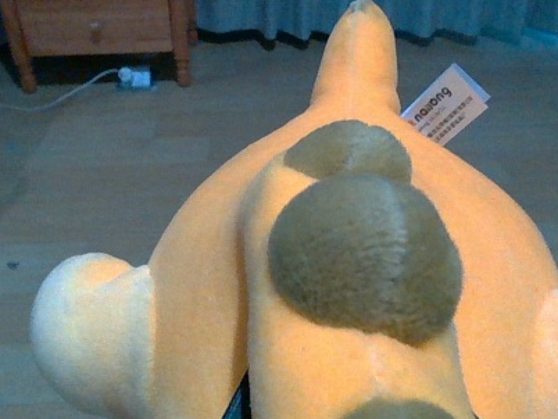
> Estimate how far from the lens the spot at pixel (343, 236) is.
I'd estimate 6.5 cm.
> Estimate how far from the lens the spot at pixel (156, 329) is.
I'd estimate 13.9 cm.
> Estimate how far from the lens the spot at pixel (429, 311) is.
I'd estimate 6.6 cm.
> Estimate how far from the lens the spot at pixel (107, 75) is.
I'd estimate 149.7 cm.
